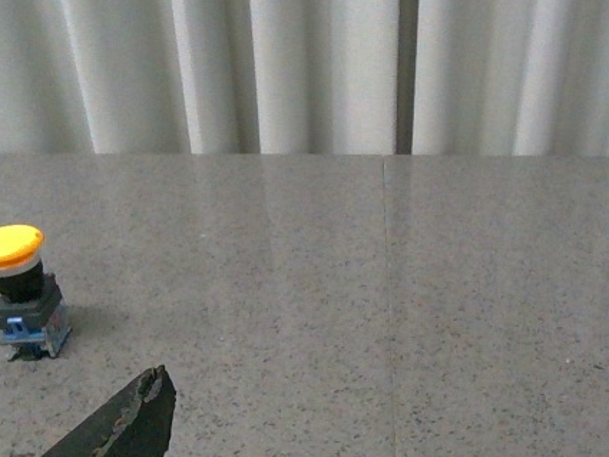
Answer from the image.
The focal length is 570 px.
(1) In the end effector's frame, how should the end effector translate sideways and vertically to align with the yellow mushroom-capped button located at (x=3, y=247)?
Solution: 19.5cm to the left / 8.4cm down
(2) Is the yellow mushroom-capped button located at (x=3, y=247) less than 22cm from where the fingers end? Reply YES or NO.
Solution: NO
